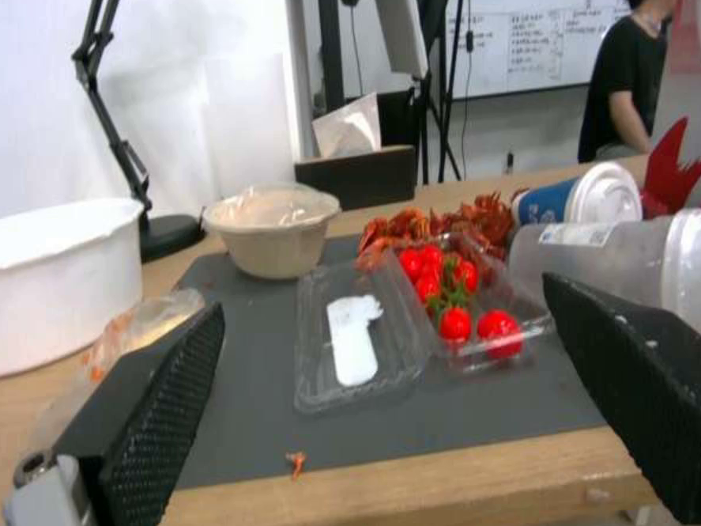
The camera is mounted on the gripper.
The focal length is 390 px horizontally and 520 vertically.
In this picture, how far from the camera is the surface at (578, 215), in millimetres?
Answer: Approx. 374 mm.
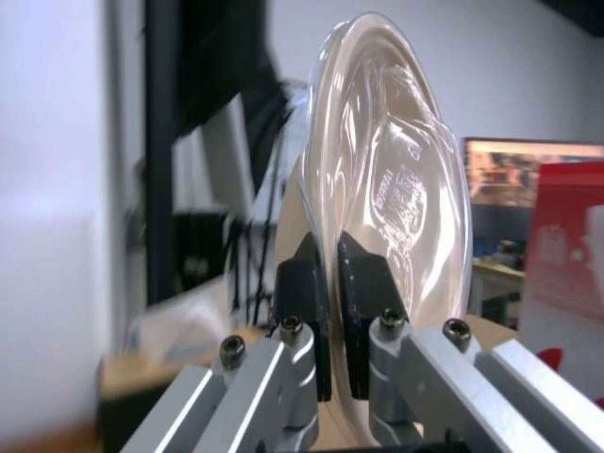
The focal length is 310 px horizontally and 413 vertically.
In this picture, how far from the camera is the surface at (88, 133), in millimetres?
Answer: Approx. 410 mm.
